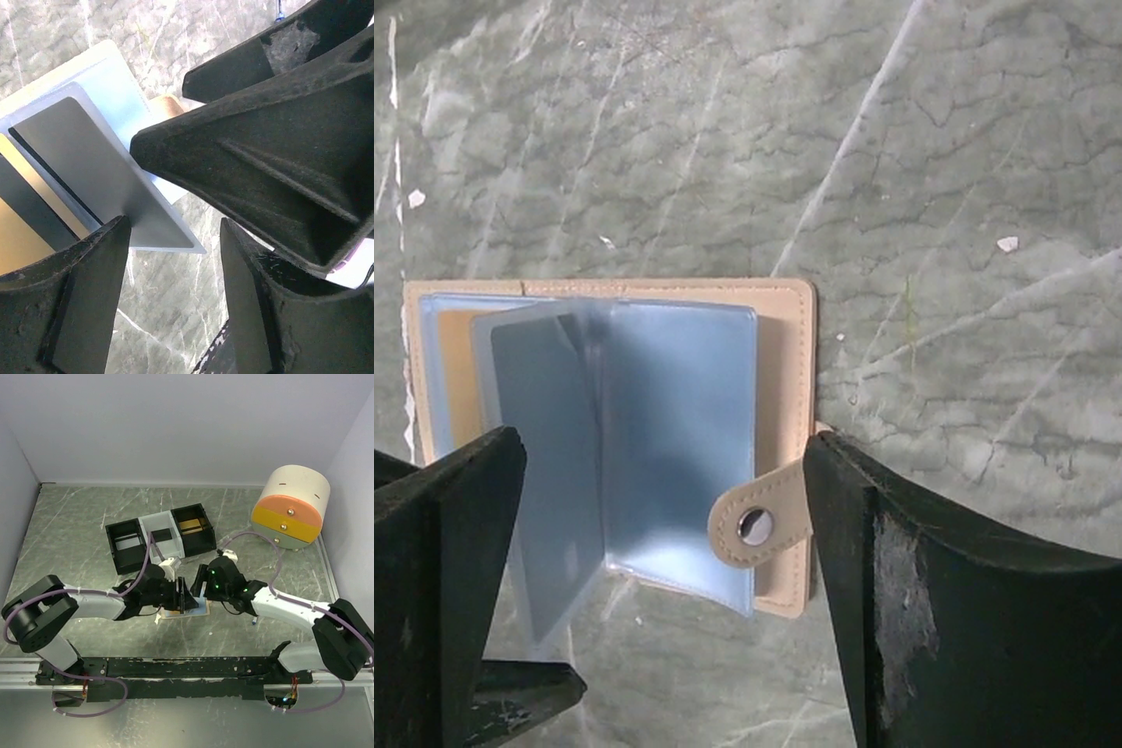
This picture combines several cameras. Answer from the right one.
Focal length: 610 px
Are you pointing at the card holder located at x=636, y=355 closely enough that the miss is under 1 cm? nope
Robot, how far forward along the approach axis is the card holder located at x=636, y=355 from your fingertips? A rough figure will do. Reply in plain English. About 4 cm.
